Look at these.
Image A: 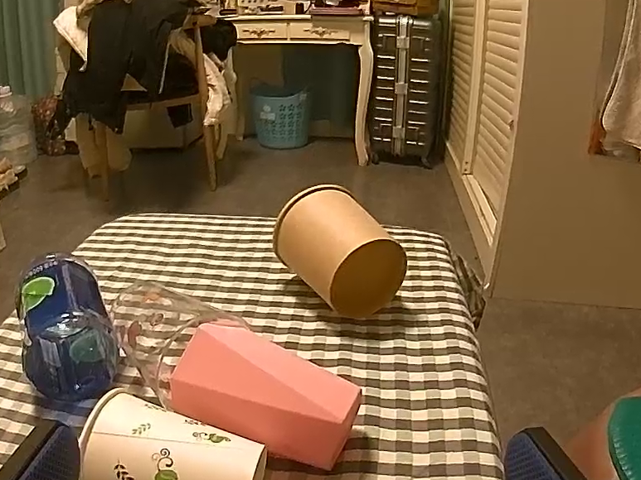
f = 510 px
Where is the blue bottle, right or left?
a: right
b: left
b
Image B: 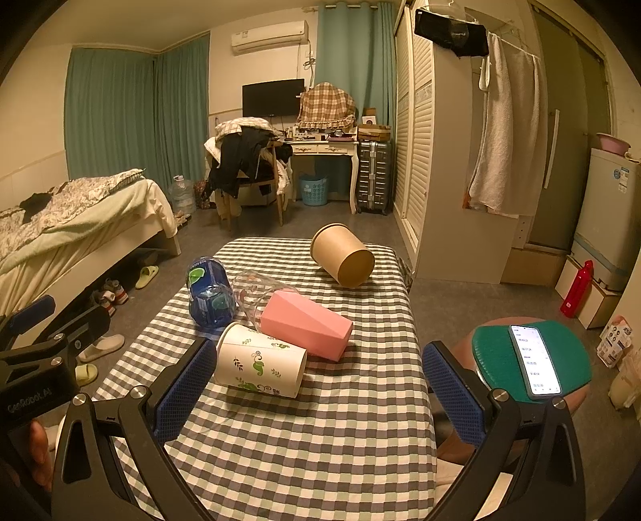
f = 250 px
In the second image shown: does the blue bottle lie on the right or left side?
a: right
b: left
b
